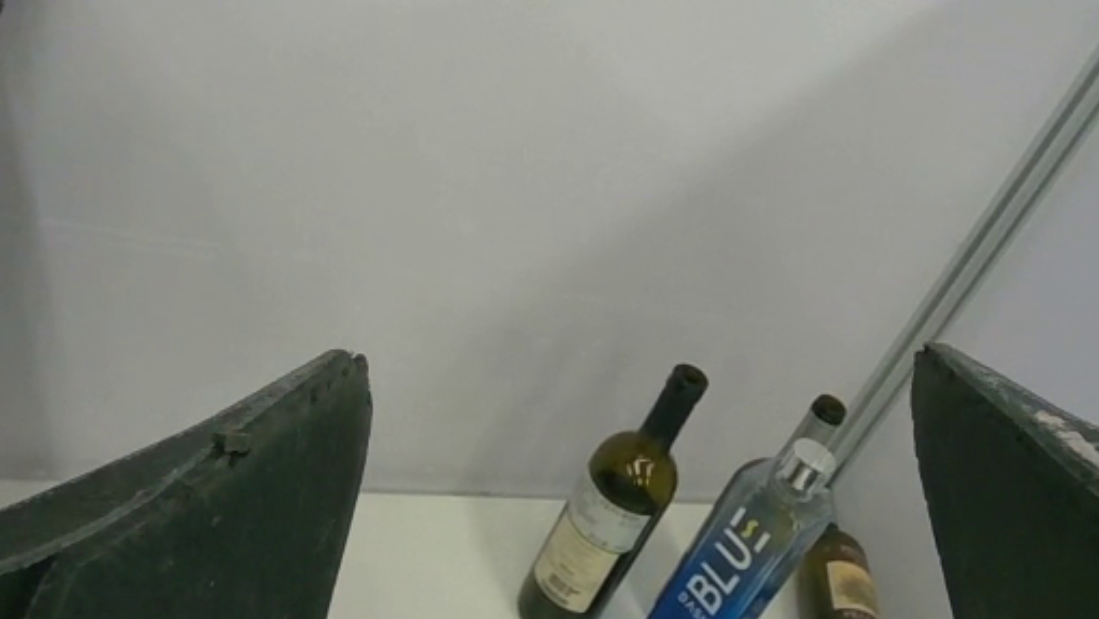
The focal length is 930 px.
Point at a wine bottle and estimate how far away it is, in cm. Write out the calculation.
Location: (619, 499)
Endpoints: (581, 483), (655, 523)
Apparent span = sqrt((655 - 581)^2 + (523 - 483)^2) = 84 px
True span ≈ 6.7 cm
Depth = focal length * true span / apparent span = 930 * 6.7 / 84 = 74.2 cm
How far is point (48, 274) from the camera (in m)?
0.661
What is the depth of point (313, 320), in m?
0.760
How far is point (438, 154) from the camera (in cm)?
71.2
